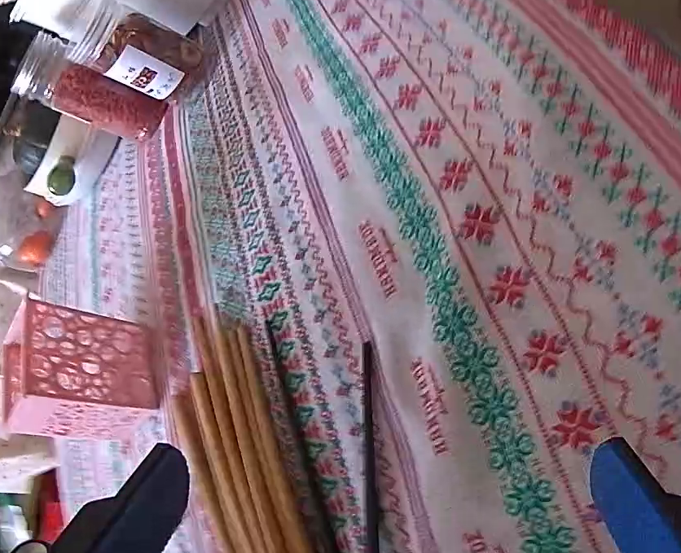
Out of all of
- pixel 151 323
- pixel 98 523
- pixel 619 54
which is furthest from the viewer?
pixel 151 323

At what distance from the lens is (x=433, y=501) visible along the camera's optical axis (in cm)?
16.7

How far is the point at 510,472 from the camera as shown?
0.151 meters

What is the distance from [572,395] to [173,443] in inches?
9.85

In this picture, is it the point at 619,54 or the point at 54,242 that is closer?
the point at 619,54

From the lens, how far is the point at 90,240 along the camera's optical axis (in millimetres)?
481

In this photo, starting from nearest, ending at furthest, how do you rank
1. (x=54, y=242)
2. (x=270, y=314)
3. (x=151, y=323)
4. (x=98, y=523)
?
(x=98, y=523) < (x=270, y=314) < (x=151, y=323) < (x=54, y=242)

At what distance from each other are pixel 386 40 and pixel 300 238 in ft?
0.392

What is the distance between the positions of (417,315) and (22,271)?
27.43 inches

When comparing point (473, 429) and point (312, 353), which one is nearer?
point (473, 429)

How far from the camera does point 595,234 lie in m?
0.152

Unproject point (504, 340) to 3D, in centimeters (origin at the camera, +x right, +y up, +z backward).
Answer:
(5.7, -2.2, -16.9)

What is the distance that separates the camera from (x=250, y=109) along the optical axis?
33.0cm

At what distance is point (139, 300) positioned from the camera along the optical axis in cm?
37.3

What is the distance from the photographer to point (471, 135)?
0.663ft

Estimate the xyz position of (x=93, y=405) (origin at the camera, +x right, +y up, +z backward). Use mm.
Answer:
(-157, -78, -282)

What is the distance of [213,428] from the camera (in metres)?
0.266

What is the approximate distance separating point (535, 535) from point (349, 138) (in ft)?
0.660

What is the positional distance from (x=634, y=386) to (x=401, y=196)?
5.09 inches

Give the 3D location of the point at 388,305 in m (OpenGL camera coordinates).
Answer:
(0.020, -0.012, -0.210)

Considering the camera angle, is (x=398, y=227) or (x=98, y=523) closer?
(x=98, y=523)

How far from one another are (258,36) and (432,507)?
345mm

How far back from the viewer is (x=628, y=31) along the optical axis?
0.160 metres
